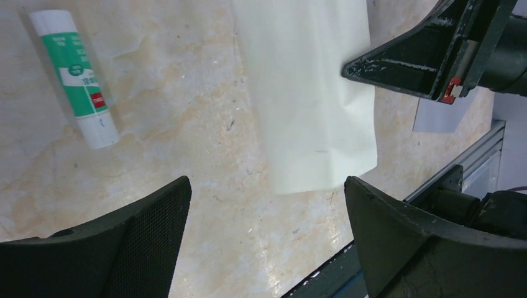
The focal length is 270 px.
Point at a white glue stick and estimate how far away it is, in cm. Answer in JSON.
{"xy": [53, 24], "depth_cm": 14.9}
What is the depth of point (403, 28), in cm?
34.6
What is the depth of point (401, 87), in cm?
24.3
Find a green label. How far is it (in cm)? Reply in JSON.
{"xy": [63, 43], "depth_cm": 15.2}
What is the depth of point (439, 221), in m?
0.091
